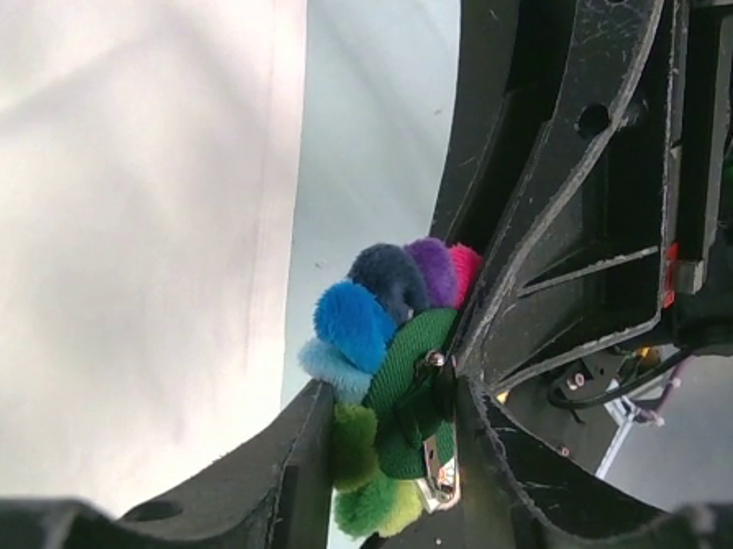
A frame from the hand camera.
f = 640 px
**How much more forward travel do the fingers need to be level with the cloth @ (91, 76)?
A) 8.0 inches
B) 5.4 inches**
A

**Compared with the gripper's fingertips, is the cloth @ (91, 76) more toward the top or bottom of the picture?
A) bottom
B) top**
B

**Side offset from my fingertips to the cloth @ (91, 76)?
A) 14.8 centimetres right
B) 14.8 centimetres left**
B

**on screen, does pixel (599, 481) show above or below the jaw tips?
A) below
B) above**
A

